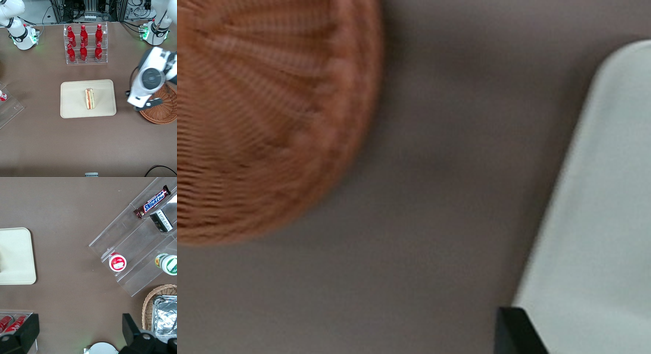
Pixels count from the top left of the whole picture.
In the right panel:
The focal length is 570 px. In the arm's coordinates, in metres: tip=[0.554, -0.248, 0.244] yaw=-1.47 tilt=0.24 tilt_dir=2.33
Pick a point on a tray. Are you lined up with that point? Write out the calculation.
Tray: pixel (635, 213)
Going straight down, the gripper lands at: (421, 100)
Gap right in the picture: about 0.146 m
Gap up in the picture: about -0.073 m
Picture right, in the arm's axes = (cos(yaw), sin(yaw)) = (cos(-1.47), sin(-1.47)) = (0.101, -0.995)
Picture up, in the arm's axes = (-sin(yaw), cos(yaw)) = (0.995, 0.101)
Move = gap right * picture right + gap up * picture up = 0.146 * (0.101, -0.995) + (-0.073) * (0.995, 0.101) = (-0.058, -0.153) m
New position = tip + move = (0.554, -0.248) + (-0.058, -0.153) = (0.496, -0.401) m
Distance to move = sqrt((-0.058)^2 + (-0.153)^2) = 0.164 m
Lined up (within 0.02 m)? 0.164 >= 0.02, so no
